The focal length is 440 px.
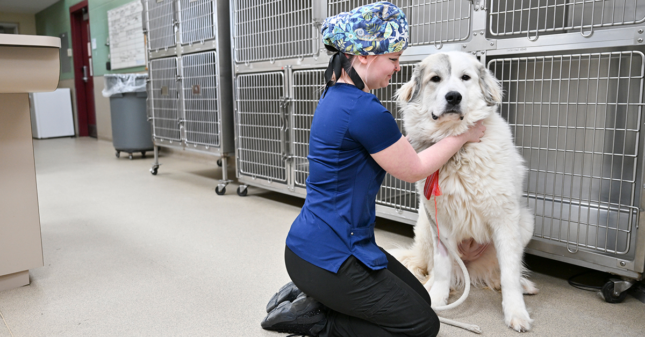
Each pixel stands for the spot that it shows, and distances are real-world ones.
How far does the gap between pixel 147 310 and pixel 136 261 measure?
2.09ft

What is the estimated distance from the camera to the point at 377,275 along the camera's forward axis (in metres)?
1.37

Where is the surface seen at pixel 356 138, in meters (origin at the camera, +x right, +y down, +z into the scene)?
(0.10, -0.09, 1.29)

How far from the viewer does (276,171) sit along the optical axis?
354 cm

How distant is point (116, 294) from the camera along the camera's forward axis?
195 centimetres

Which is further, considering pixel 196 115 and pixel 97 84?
pixel 97 84

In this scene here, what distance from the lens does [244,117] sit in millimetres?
3770

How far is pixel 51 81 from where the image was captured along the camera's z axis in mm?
1749

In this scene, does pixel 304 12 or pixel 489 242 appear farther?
pixel 304 12

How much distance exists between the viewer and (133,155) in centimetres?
644

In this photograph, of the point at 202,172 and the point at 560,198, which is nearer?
the point at 560,198

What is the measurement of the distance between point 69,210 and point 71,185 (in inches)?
41.9

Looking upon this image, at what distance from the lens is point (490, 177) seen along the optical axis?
1655 millimetres

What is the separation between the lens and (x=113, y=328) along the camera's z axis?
1.65m

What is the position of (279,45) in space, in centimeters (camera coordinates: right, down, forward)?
(-33, -93, 335)

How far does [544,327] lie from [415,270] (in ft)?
1.94

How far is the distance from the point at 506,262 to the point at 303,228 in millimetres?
811

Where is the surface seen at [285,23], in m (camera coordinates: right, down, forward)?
(-0.27, -1.08, 3.27)

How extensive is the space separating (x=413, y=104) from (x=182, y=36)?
3204mm

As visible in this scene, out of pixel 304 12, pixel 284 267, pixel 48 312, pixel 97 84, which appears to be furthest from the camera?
pixel 97 84

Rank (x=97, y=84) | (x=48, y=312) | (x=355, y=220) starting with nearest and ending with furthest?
(x=355, y=220) < (x=48, y=312) < (x=97, y=84)

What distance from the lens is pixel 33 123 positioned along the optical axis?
30.4 ft

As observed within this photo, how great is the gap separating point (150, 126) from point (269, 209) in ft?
10.8
